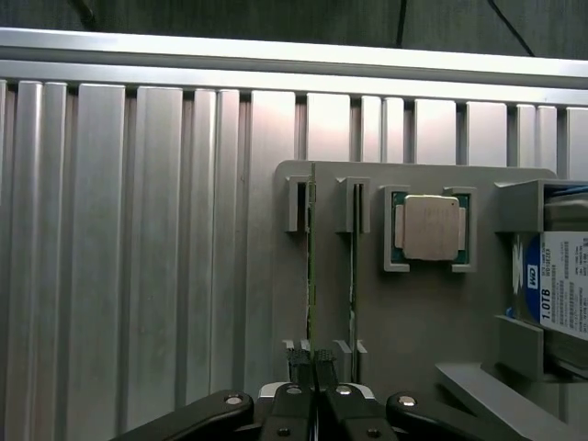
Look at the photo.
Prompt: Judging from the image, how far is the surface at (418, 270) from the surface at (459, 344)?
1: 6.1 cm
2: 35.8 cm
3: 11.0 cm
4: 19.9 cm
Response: 1

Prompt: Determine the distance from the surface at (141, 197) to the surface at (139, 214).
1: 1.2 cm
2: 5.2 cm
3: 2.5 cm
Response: 1

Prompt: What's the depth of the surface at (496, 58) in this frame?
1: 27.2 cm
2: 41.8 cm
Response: 1

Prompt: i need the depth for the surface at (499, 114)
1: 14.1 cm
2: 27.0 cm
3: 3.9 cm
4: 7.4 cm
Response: 2

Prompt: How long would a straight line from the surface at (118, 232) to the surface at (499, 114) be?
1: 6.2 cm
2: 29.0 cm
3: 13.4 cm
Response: 2

